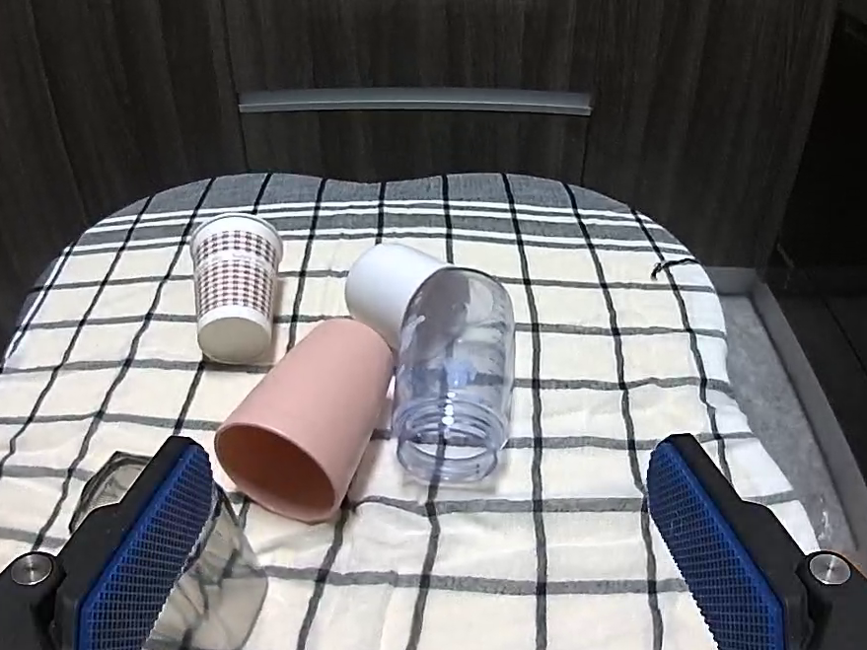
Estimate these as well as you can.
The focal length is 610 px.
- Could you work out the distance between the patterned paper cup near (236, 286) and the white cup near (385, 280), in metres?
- Looks like 0.103 m.
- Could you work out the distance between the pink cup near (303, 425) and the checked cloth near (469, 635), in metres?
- Looks like 0.134 m.
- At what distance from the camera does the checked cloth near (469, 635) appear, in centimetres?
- 26.2 cm or so.
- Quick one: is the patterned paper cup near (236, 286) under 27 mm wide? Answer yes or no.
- No.
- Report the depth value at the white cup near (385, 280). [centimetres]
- 39.5 cm from the camera.
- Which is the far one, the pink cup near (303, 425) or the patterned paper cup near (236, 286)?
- The patterned paper cup lies farther out.
